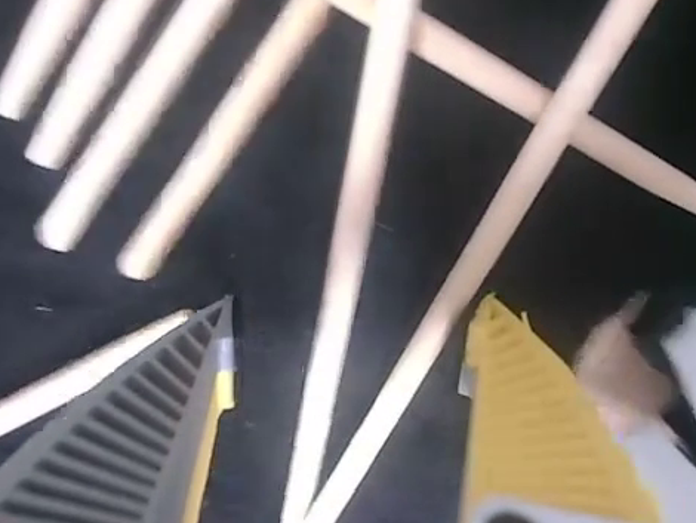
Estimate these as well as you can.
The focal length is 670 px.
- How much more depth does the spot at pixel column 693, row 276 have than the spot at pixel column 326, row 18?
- 29 millimetres
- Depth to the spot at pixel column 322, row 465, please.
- 160 millimetres
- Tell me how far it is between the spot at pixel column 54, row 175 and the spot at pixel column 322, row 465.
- 88 millimetres
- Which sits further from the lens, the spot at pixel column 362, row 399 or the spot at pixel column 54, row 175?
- the spot at pixel column 362, row 399
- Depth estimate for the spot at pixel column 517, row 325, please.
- 123 millimetres
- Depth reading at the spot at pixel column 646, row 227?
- 135 millimetres
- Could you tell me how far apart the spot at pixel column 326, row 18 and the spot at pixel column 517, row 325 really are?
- 63 millimetres
